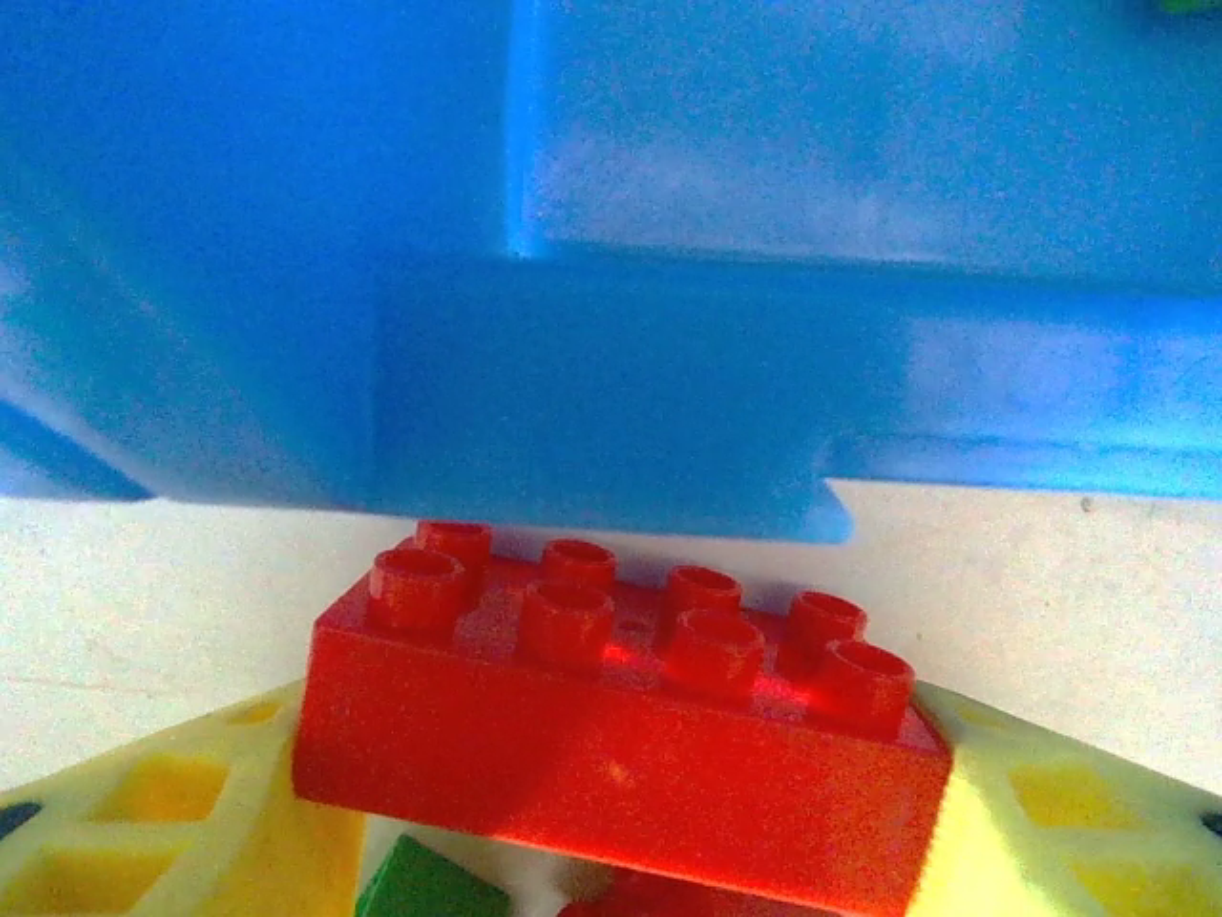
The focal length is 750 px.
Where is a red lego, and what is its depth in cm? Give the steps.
Pixel: (554, 705)
Edge pixels: (314, 642), (946, 778)
Size in the image = sqrt((946 - 314)^2 + (778 - 642)^2) = 646 px
Actual size: about 6.3 cm
Depth = focal length * actual size / size in the image = 750 * 6.3 / 646 = 7.3 cm
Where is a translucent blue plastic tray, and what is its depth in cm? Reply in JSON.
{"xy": [655, 266], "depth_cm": 9.2}
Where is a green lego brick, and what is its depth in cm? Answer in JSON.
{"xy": [401, 883], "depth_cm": 7.7}
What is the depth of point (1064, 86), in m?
0.09
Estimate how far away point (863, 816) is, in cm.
7.2
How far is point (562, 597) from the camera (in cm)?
7.9
